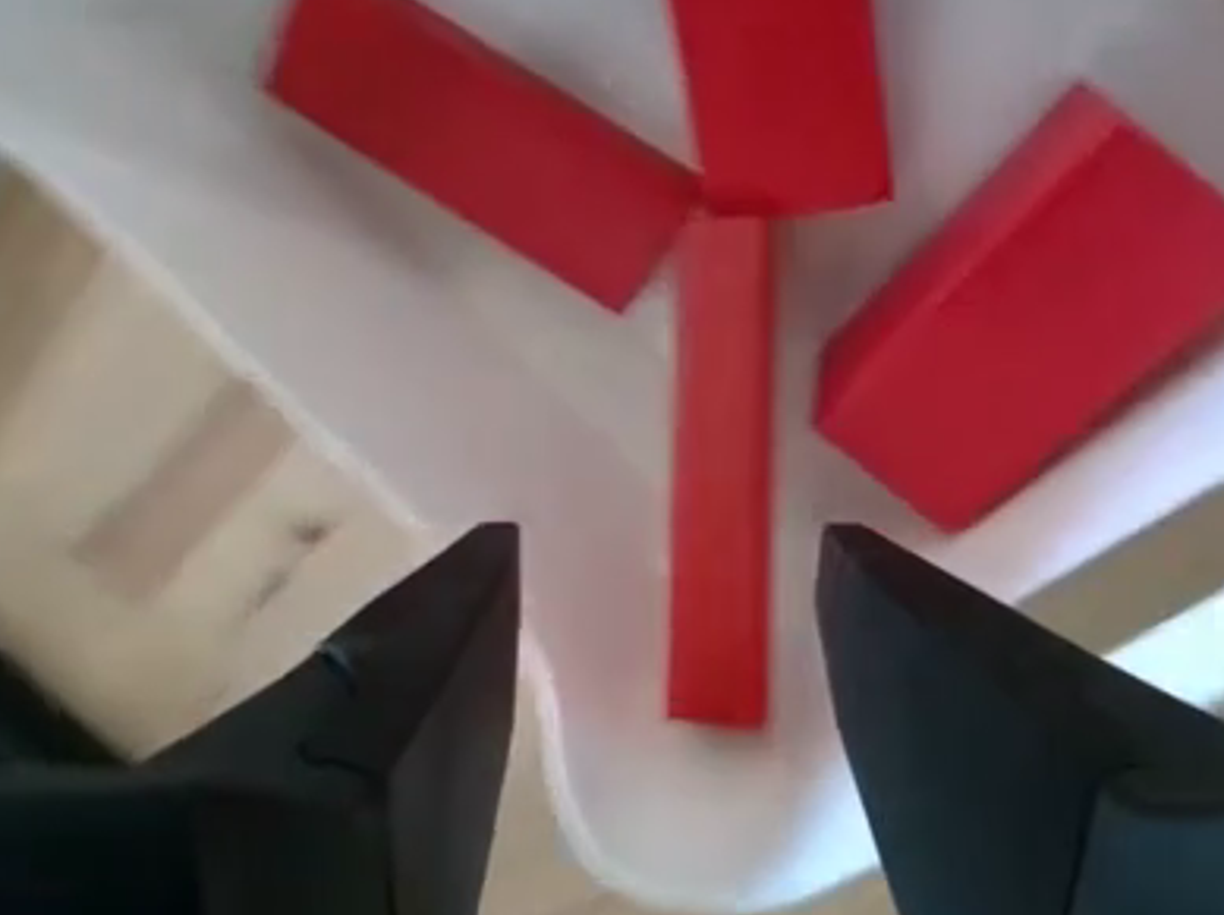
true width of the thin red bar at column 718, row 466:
1.4 cm
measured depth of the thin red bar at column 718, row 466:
15.0 cm
